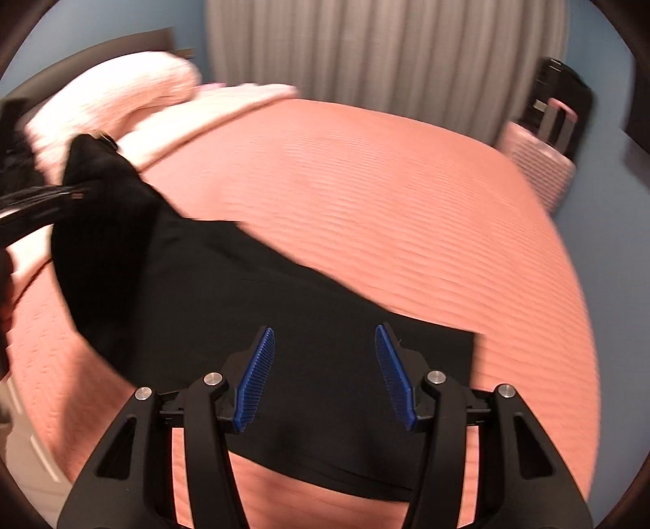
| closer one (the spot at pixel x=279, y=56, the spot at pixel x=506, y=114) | the spot at pixel x=506, y=114 |
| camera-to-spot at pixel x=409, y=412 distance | 65 millimeters |
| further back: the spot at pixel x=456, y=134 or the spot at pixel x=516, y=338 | the spot at pixel x=456, y=134 |
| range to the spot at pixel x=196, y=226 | 371 millimeters |
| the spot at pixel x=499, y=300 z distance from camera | 346 millimeters |
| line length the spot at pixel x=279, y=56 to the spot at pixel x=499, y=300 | 1871 millimeters |
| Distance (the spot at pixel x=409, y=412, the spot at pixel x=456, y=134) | 1226 millimeters |
